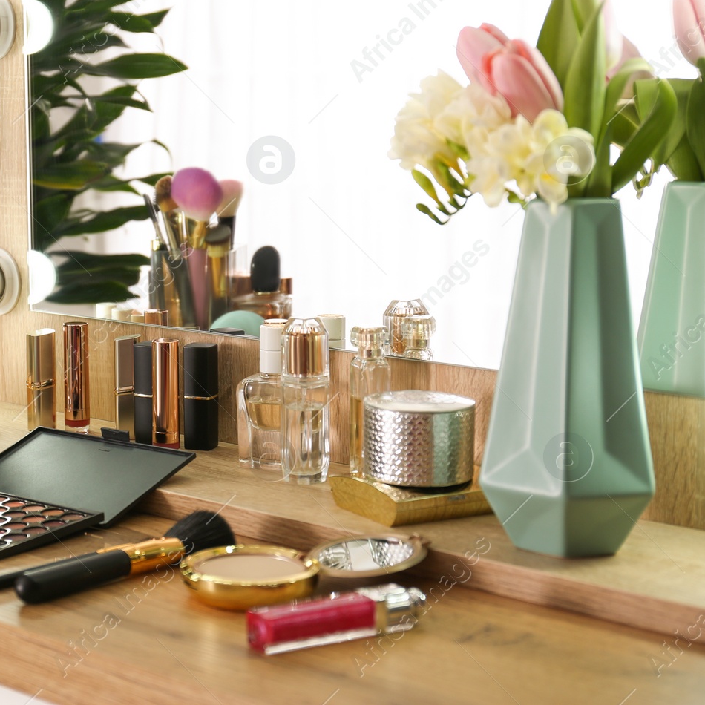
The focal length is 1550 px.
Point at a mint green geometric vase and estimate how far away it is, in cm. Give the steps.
Position in the image: (570, 388)
Edge pixels: (566, 556), (574, 199)
Size in pixels = √((574 − 566)² + (556 − 199)²) = 357 px
True size ≈ 23.0 cm
Distance = focal length × true size ÷ size in pixels = 1550 × 23.0 ÷ 357 = 99.9 cm
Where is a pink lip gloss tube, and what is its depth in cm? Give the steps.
Position in the image: (332, 617)
Edge pixels: (247, 634), (423, 603)
Size in pixels = √((423 − 247)² + (634 − 603)²) = 179 px
True size ≈ 10.6 cm
Distance = focal length × true size ÷ size in pixels = 1550 × 10.6 ÷ 179 = 91.8 cm
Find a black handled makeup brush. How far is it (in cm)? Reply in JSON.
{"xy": [111, 560], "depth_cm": 100.8}
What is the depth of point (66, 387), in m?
1.362
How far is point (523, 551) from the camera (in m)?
1.019
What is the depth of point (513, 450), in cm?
101.7
